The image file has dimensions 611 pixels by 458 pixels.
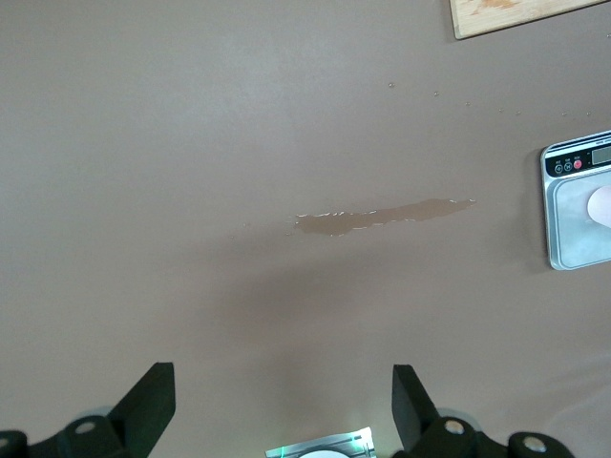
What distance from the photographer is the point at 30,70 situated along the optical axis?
0.500m

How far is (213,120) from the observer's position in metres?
0.529

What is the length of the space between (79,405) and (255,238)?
0.423 meters

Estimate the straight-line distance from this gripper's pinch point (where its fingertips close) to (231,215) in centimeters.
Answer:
42.2

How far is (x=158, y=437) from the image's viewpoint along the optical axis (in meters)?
0.133

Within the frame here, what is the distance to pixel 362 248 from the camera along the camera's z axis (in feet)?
1.921

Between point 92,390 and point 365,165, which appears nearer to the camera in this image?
point 365,165

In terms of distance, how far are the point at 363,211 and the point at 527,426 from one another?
1.714 ft

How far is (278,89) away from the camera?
523 millimetres

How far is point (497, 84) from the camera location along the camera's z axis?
1.763ft

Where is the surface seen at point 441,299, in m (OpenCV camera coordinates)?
(0.221, 0.110, 0.613)

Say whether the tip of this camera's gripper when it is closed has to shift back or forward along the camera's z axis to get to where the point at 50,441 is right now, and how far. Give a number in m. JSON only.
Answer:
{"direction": "back", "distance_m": 0.057}

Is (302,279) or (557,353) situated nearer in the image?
(302,279)

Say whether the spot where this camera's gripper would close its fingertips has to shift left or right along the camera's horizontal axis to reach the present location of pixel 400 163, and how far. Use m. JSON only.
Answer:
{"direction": "right", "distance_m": 0.149}

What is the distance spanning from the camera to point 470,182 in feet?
1.869

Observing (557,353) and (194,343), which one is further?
(557,353)

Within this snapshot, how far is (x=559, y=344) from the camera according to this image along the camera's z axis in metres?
0.645

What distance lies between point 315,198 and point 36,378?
21.60 inches

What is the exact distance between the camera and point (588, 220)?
557mm

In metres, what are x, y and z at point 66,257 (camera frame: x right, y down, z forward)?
(-0.372, 0.037, 0.564)

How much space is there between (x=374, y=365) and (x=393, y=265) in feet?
0.599

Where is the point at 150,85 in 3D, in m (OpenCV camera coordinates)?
(-0.221, -0.207, 0.513)

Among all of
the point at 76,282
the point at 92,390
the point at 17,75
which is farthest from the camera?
the point at 92,390

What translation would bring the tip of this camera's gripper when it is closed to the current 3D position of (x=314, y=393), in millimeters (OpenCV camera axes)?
(21, 218, 479)

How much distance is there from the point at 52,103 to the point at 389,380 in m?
0.677

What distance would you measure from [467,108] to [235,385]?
22.79 inches

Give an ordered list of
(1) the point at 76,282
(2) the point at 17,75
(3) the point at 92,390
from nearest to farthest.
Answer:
1. (2) the point at 17,75
2. (1) the point at 76,282
3. (3) the point at 92,390
